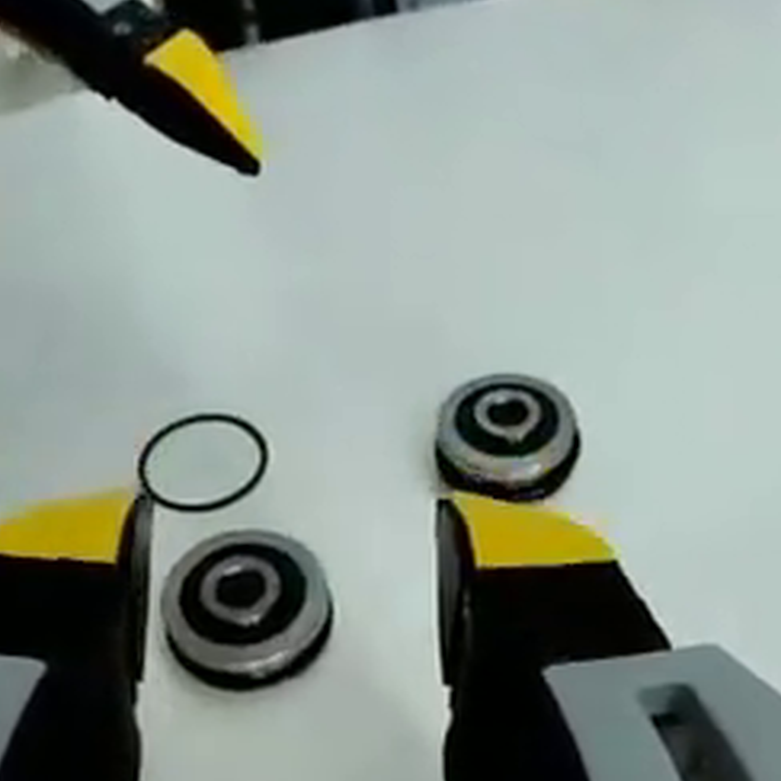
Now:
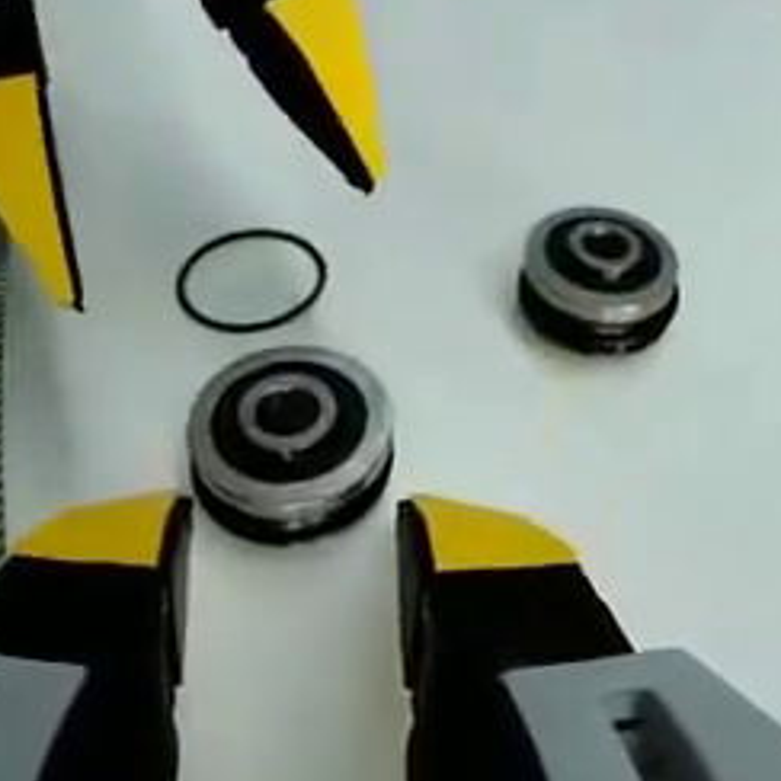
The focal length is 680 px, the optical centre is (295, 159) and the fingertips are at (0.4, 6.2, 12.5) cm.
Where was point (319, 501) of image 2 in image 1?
[272, 657]
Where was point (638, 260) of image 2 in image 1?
[538, 423]
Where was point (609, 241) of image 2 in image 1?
[511, 408]
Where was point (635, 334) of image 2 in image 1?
[541, 486]
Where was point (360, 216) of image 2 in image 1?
[291, 389]
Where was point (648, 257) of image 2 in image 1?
[547, 418]
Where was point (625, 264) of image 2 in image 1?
[526, 427]
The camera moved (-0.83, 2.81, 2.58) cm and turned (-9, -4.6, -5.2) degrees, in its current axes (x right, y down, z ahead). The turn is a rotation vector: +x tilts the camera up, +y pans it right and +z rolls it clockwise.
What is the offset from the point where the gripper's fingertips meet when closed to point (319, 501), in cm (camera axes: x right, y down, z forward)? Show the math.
Match in image 1: (272, 657)
Lens distortion: too large to triangulate
Estimated depth ≈ 11.4 cm
Right of the camera ≈ 0.4 cm
Down from the camera ≈ 6.3 cm
Offset = (right, down, depth) − fingertips = (0.4, 6.3, 11.4) − (0.4, 6.2, 12.5) = (0.0, 0.1, -1.1) cm
Would closing now pinch that exact spot? yes
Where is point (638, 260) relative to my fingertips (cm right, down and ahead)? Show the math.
Match in image 1: (538, 423)
Lens distortion: too large to triangulate
Estimated depth ≈ 15.5 cm
Right of the camera ≈ 8.7 cm
Down from the camera ≈ 2.6 cm
Offset = (right, down, depth) − fingertips = (8.7, 2.6, 15.5) − (0.4, 6.2, 12.5) = (8.3, -3.6, 3.0) cm
Would closing now pinch that exact spot? no
